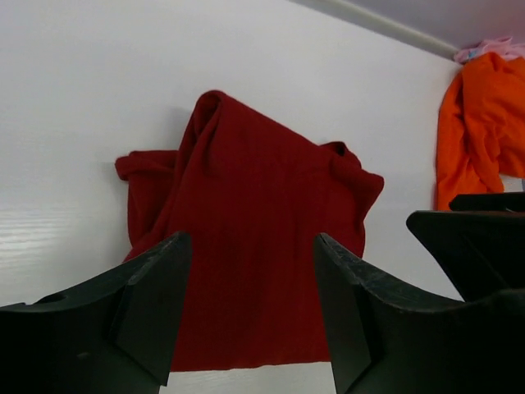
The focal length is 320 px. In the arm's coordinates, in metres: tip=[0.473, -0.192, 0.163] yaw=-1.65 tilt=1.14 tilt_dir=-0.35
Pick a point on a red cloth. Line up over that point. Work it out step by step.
Red cloth: at (248, 186)
Going straight down, the gripper lands at: (171, 246)
Gap right in the picture ~ 0.054 m
Gap up in the picture ~ 0.050 m
Picture right, in the arm's axes = (cos(yaw), sin(yaw)) = (cos(-1.65), sin(-1.65)) = (-0.079, -0.997)
Picture up, in the arm's axes = (-sin(yaw), cos(yaw)) = (0.997, -0.079)
Move = gap right * picture right + gap up * picture up = 0.054 * (-0.079, -0.997) + 0.050 * (0.997, -0.079) = (0.046, -0.058) m
Goal = tip + move = (0.473, -0.192) + (0.046, -0.058) = (0.519, -0.250) m
Distance to move = sqrt(0.046**2 + (-0.058)**2) = 0.074 m
Lined up before the move (within 0.02 m)? 0.074 >= 0.02, so no
